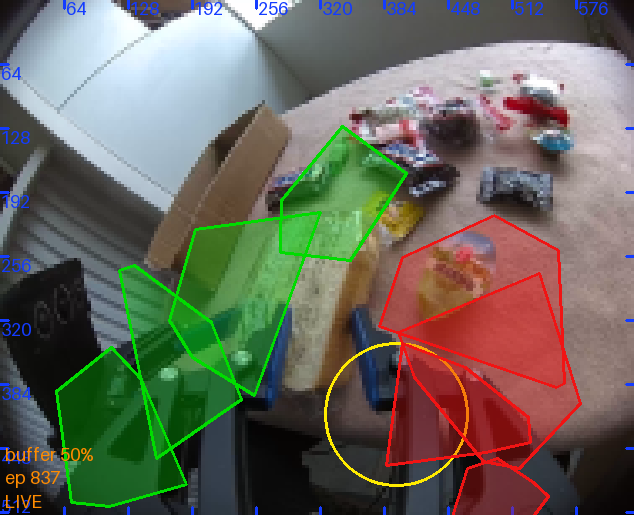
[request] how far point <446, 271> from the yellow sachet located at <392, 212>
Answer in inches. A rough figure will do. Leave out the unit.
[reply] 2
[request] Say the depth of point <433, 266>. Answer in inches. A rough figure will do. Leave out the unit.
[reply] 5
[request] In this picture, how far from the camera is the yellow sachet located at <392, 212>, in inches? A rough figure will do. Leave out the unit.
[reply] 6
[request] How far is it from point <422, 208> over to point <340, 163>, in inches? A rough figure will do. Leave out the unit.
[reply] 4
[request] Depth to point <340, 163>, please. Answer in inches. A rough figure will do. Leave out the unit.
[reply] 9
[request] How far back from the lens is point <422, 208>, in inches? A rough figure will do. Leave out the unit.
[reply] 6
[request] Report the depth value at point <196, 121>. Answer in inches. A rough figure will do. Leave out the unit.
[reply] 17
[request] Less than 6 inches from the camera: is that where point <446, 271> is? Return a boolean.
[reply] True
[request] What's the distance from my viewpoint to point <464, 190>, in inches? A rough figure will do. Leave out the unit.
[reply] 5
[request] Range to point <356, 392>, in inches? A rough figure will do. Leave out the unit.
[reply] 5
